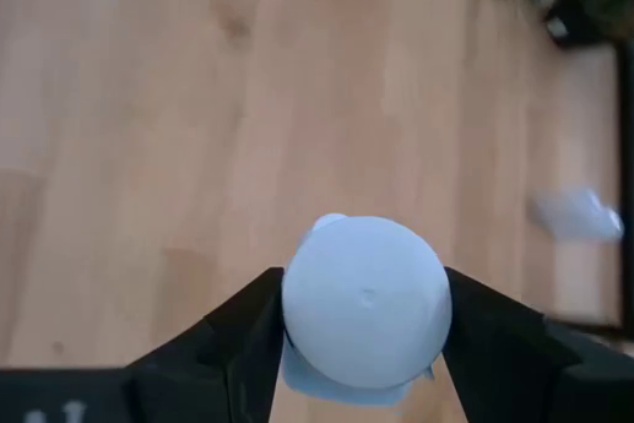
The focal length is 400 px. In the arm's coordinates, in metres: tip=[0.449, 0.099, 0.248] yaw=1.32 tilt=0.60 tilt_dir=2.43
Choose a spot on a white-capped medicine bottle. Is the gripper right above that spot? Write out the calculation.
White-capped medicine bottle: pixel (367, 301)
Going straight down, the gripper lands at: (352, 284)
Offset right in the image ≈ -0.005 m, ignoring height (the point only appears right of the landing spot because of the viewpoint)
Offset up in the image ≈ -0.003 m
Image right, in the arm's axes = (cos(yaw), sin(yaw)) = (cos(1.32), sin(1.32)) = (0.248, 0.969)
Image up, in the arm's axes = (-sin(yaw), cos(yaw)) = (-0.969, 0.248)
Move = offset right × image right + offset up × image up = -0.005 × (0.248, 0.969) + (-0.003) × (-0.969, 0.248) = (0.002, -0.006) m
Target = tip + move = (0.449, 0.099) + (0.002, -0.006) = (0.451, 0.093) m
Length of the move = √(0.002² + (-0.006)²) = 0.006 m
Lined up (within 0.02 m)? 0.006 < 0.02, so yes
